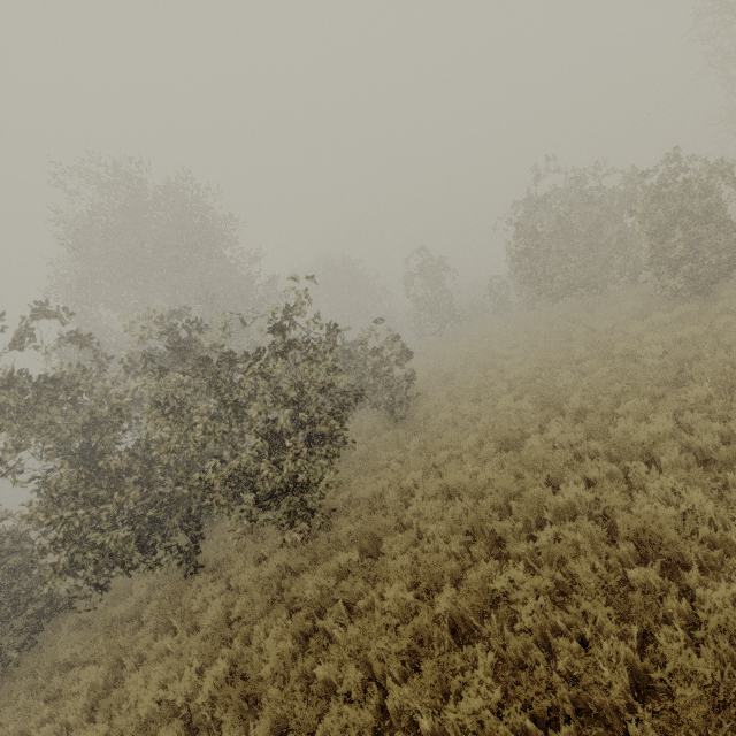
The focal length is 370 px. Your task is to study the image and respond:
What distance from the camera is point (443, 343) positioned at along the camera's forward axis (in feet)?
91.5

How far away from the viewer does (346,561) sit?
7098 mm

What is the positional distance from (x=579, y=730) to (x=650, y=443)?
452cm

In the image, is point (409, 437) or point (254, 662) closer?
point (254, 662)

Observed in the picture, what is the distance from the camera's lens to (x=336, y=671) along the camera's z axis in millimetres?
5031

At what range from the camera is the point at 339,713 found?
15.2 ft

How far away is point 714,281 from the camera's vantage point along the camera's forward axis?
11.4 meters

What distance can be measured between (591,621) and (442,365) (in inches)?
668

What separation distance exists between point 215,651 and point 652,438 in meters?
8.62

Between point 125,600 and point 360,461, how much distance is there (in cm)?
734

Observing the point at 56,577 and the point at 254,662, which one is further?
the point at 56,577

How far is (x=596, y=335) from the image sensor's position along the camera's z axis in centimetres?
1237

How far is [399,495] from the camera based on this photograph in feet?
29.0

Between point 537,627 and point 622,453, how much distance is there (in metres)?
3.70

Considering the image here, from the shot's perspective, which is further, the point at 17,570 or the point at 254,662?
the point at 17,570

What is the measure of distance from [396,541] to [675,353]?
28.0ft

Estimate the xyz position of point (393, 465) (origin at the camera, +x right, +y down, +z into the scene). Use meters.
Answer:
(0.75, 2.83, 10.70)

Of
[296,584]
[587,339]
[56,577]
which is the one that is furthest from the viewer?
[587,339]

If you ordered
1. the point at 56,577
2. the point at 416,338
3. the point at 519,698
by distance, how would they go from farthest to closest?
the point at 416,338, the point at 56,577, the point at 519,698

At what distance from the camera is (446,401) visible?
46.7ft

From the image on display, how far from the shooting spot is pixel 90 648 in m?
7.96

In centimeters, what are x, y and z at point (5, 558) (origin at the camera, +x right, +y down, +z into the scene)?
(-957, 502, 971)

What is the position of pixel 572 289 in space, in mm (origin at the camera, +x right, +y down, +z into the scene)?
(10062, -3883, 18141)
